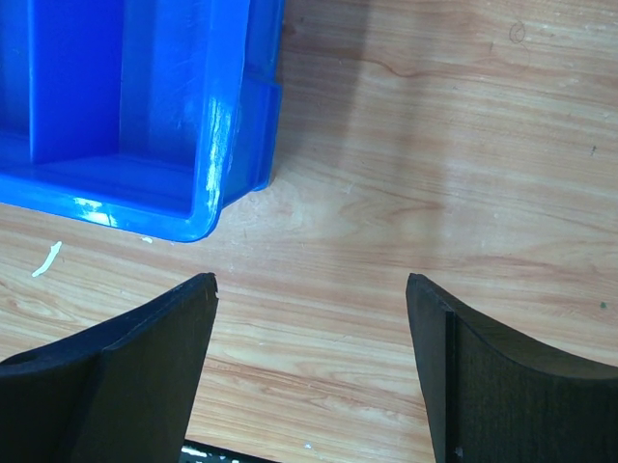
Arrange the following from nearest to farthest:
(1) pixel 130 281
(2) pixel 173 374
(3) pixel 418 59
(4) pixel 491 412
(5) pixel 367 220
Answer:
(4) pixel 491 412 → (2) pixel 173 374 → (3) pixel 418 59 → (5) pixel 367 220 → (1) pixel 130 281

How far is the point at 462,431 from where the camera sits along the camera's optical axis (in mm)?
87

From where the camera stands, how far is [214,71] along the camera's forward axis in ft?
0.430

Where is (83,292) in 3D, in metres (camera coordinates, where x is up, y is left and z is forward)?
(-0.039, 0.142, 0.266)

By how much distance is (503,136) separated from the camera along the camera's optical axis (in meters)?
0.197

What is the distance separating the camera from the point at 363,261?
227 millimetres

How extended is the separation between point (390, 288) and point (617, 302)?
0.117m

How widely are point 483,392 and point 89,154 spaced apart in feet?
0.667

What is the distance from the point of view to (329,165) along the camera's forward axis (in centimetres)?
21.6

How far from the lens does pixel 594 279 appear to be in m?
0.206

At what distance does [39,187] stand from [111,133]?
3.09 inches

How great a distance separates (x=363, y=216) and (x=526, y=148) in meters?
0.087

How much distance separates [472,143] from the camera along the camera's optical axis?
20.0cm

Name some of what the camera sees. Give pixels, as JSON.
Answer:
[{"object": "blue bin", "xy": [239, 117]}]

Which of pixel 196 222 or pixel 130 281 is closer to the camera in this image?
pixel 196 222

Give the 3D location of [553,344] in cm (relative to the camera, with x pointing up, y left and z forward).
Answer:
(-6.2, -13.3, 21.9)

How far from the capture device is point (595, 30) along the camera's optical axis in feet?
0.585

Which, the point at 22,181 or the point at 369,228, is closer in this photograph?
the point at 22,181
